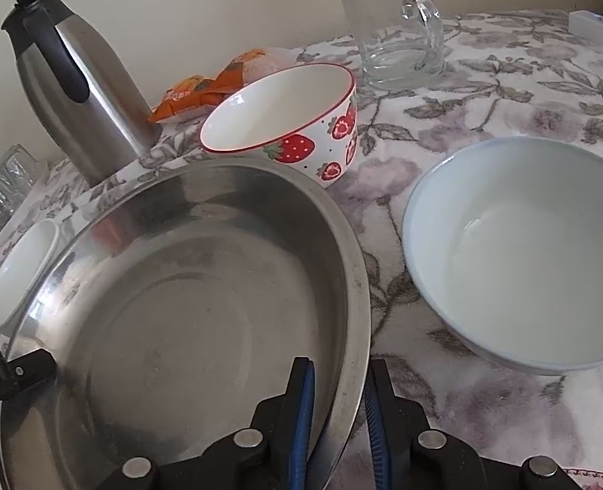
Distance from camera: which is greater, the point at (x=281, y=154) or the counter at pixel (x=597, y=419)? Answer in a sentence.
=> In terms of distance to the camera, between the point at (x=281, y=154) and the counter at pixel (x=597, y=419) the larger belongs to the point at (x=281, y=154).
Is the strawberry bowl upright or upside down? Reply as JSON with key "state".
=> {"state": "upright"}
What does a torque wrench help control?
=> How tightly a bolt is turned
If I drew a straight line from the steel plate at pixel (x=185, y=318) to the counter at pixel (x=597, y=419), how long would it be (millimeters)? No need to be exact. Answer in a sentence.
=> The estimated distance from the counter at pixel (x=597, y=419) to the steel plate at pixel (x=185, y=318) is 207 mm.
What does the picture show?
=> A black gripper holds the rim of a large metal basin on a table with a floral cover, with bowls, a steel jug and glassware around it.
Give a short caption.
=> Gripper at a metal basin's rim
